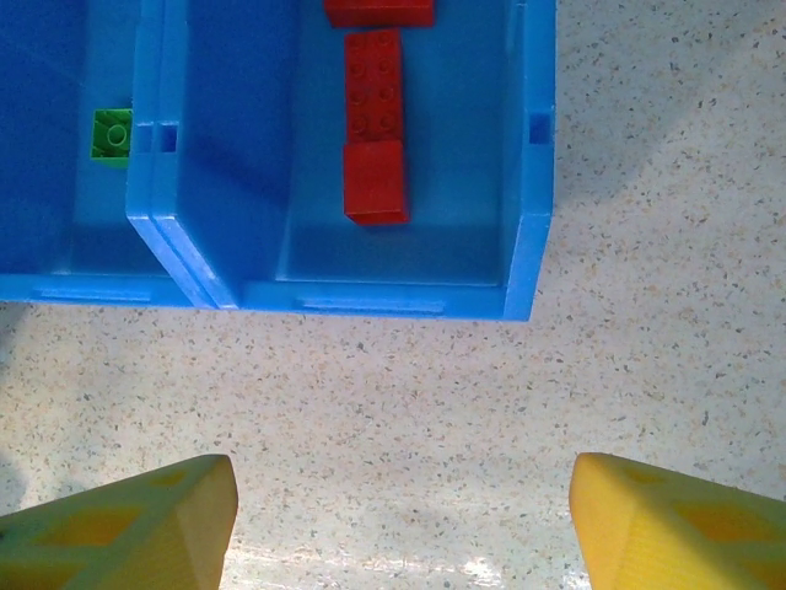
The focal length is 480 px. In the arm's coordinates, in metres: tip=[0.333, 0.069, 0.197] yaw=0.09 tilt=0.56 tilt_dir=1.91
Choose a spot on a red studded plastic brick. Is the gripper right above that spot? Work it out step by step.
Red studded plastic brick: at (372, 54)
Where the gripper would land: (449, 387)
Offset right in the image ≈ -0.038 m
Offset up in the image ≈ 0.187 m
Image right, in the arm's axes = (cos(yaw), sin(yaw)) = (cos(0.09), sin(0.09)) = (0.996, 0.090)
Image up, in the arm's axes = (-sin(yaw), cos(yaw)) = (-0.090, 0.996)
Move = offset right × image right + offset up × image up = -0.038 × (0.996, 0.090) + 0.187 × (-0.090, 0.996) = (-0.055, 0.183) m
Goal = tip + move = (0.333, 0.069) + (-0.055, 0.183) = (0.278, 0.252) m
Length of the move = √((-0.055)² + 0.183²) = 0.191 m
Lined up (within 0.02 m)? 0.191 ≥ 0.02, so no
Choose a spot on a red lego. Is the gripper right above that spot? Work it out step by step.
Red lego: at (375, 183)
Where the gripper would land: (449, 387)
Offset right in the image ≈ -0.035 m
Offset up in the image ≈ 0.110 m
Image right, in the arm's axes = (cos(yaw), sin(yaw)) = (cos(0.09), sin(0.09)) = (0.996, 0.090)
Image up, in the arm's axes = (-sin(yaw), cos(yaw)) = (-0.090, 0.996)
Move = offset right × image right + offset up × image up = -0.035 × (0.996, 0.090) + 0.110 × (-0.090, 0.996) = (-0.045, 0.106) m
Goal = tip + move = (0.333, 0.069) + (-0.045, 0.106) = (0.288, 0.175) m
Length of the move = √((-0.045)² + 0.106²) = 0.115 m
Lined up (within 0.02 m)? 0.115 ≥ 0.02, so no
